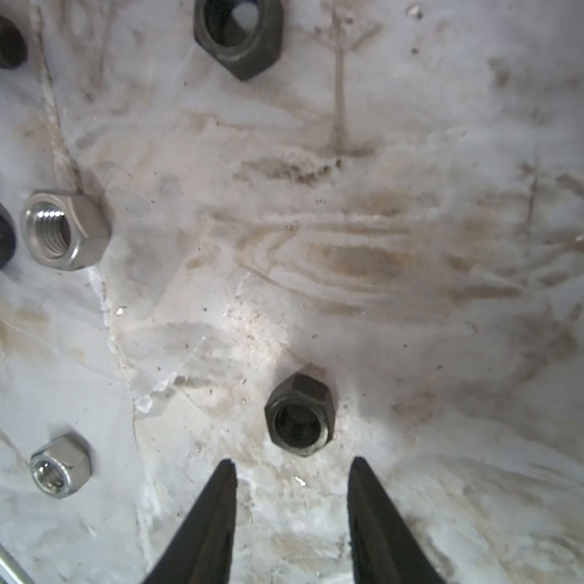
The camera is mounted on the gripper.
### Pretend the robot grabs the black nut @ (246, 51) and brings it to the silver nut @ (64, 226). Does the gripper carry it left or right in the frame?
left

### Assuming the silver nut @ (64, 226) stays put, should the black nut @ (246, 51) be carried down or up in the picture to reach it?
down

